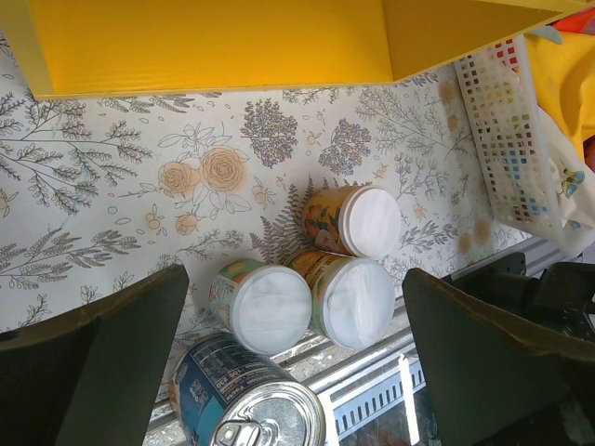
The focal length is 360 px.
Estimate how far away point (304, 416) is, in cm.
24.5
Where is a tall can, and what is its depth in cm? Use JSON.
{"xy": [232, 397], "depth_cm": 22.3}
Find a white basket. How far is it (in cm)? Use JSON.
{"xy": [495, 76], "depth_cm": 41.3}
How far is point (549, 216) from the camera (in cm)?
43.2
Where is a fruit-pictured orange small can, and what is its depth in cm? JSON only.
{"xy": [350, 220], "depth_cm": 30.1}
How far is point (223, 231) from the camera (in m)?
0.322
